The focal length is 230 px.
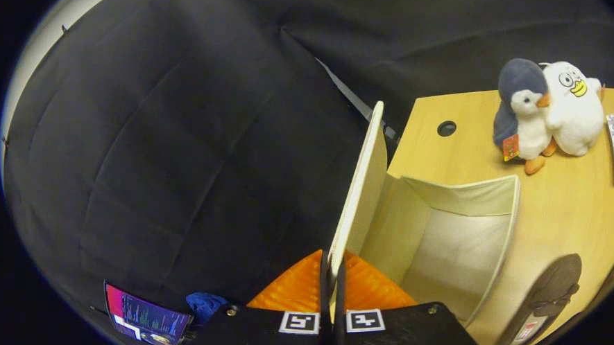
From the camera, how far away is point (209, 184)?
28.17 inches

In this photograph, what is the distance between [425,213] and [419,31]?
545 millimetres

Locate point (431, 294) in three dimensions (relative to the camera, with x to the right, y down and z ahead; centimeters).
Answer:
(22.1, 26.6, 31.8)

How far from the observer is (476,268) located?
0.281m

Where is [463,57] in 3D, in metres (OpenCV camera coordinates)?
(0.422, -0.364, 0.439)

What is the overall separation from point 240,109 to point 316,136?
31.0 cm

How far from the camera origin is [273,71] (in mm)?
719

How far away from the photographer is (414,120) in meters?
0.621

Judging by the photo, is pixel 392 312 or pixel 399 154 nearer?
pixel 392 312

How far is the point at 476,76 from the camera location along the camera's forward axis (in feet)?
1.521

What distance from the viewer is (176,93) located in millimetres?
601

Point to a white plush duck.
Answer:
(576,109)

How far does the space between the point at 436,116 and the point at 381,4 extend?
408mm

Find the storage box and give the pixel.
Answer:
[510, 227]

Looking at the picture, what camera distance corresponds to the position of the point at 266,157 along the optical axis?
31.14 inches

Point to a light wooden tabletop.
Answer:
(568, 213)

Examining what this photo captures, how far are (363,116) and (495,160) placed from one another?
72.4 centimetres

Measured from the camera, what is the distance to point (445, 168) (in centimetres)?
45.9

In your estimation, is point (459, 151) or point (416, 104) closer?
point (459, 151)

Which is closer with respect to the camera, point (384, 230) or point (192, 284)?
point (384, 230)
